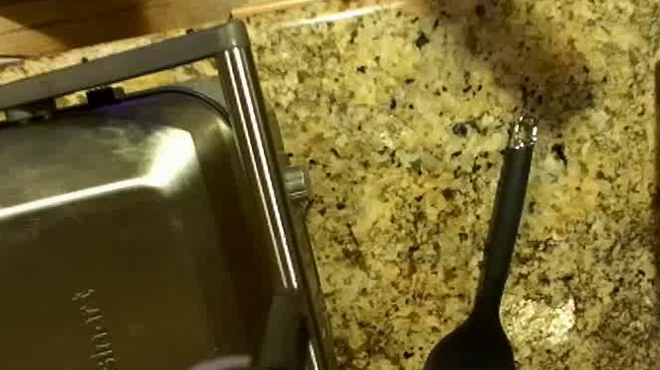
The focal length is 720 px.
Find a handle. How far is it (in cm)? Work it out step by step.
Position in the image: (516, 169)
Edge pixels: (486, 314), (527, 116)
Size in the image = √((527 - 486)² + (314 - 116)²) = 202 px
Physical size ≈ 17.7 cm
Depth = focal length · physical size / size in the image = 720 · 17.7 / 202 = 63.1 cm
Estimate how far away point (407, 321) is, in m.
0.64
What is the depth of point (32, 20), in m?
1.33
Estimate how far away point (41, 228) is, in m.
0.41
